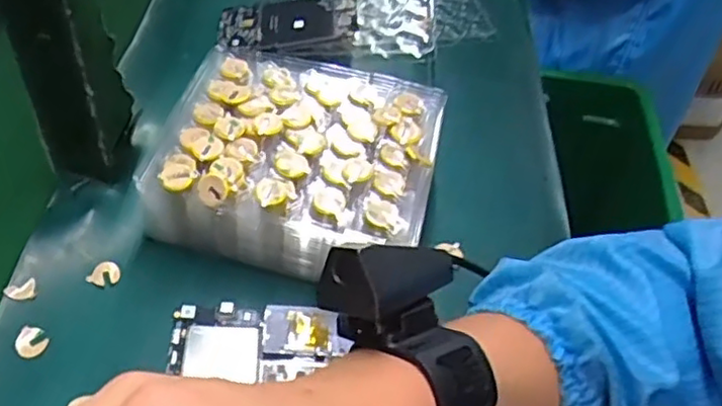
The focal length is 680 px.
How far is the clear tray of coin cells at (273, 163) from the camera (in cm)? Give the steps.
Edges: (157, 140), (429, 195)
Real span: about 18.8 cm
Apparent span = sqrt((429 - 157)^2 + (195 - 140)^2) = 278 px
Distance = focal length * real span / apparent span = 680 * 18.8 / 278 = 46.0 cm
